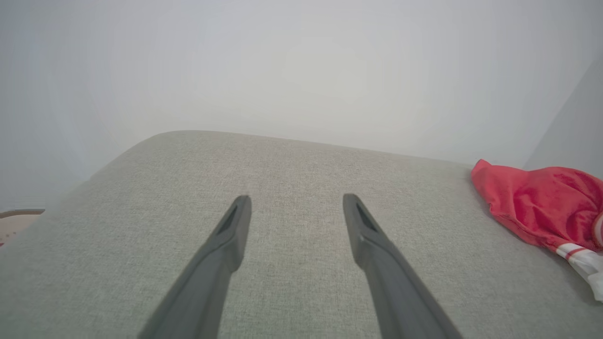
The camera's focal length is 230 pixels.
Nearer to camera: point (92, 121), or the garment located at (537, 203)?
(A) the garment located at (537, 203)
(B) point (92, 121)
A
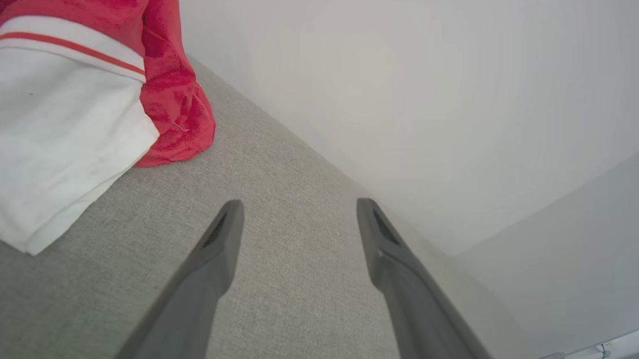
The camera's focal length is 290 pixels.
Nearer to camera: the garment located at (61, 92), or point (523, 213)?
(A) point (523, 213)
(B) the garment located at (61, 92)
B
